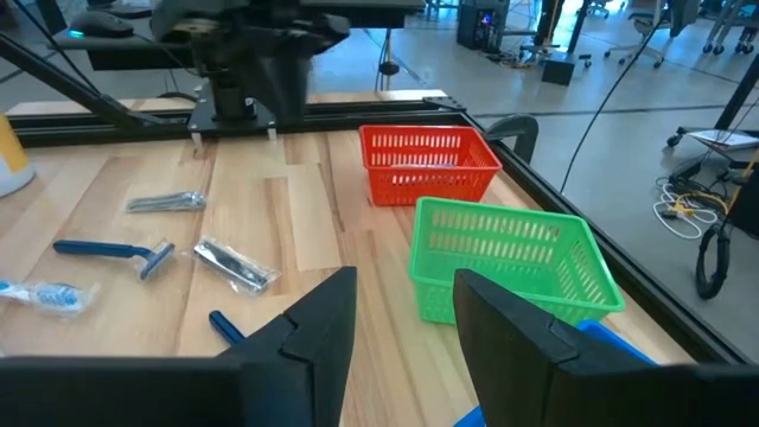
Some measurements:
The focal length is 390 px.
(1) Moving right, would the gripper be retreating from the dark blue razor at (67,247)? True or false?
Solution: True
(2) gripper left or right of the green basket at (530,248)?
Solution: left
